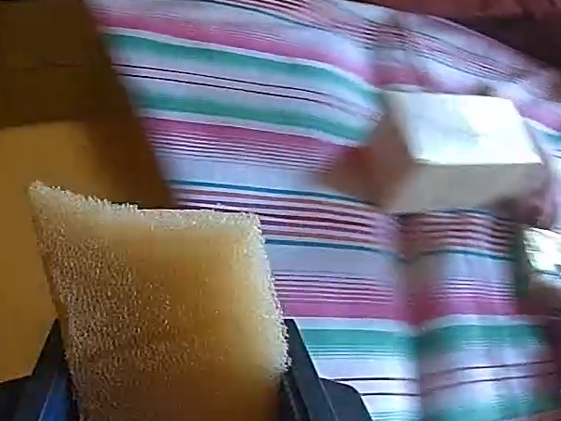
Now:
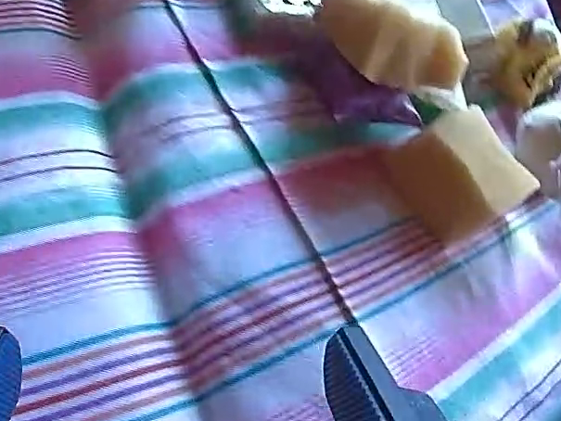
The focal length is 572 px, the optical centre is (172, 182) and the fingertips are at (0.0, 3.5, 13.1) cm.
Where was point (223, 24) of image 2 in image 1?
[507, 278]
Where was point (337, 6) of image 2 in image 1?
out of view
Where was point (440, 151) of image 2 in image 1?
out of view
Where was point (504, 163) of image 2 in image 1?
out of view
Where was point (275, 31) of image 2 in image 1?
[542, 296]
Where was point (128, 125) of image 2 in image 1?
[430, 361]
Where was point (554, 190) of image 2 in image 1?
out of view
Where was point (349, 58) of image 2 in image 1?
out of view
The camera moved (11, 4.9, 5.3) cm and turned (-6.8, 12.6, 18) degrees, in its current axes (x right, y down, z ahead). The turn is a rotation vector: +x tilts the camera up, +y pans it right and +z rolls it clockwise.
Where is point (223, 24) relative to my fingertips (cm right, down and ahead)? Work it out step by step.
In image 1: (507, 278)
Lens distortion: too large to triangulate
Depth by eye ≈ 29.4 cm
Right of the camera ≈ 2.7 cm
Down from the camera ≈ -8.3 cm
Offset = (right, down, depth) - fingertips = (2.7, -8.3, 29.4) - (0.0, 3.5, 13.1) = (2.7, -11.8, 16.3) cm
Between the fingers? no
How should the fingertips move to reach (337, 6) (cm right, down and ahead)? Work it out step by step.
In image 1: out of view, so can't triangulate
Depth by eye ≈ 25.1 cm
Right of the camera ≈ 7.7 cm
Down from the camera ≈ -8.2 cm
Offset = (right, down, depth) - fingertips = (7.7, -8.2, 25.1) - (0.0, 3.5, 13.1) = (7.7, -11.7, 12.0) cm
Between the fingers? no
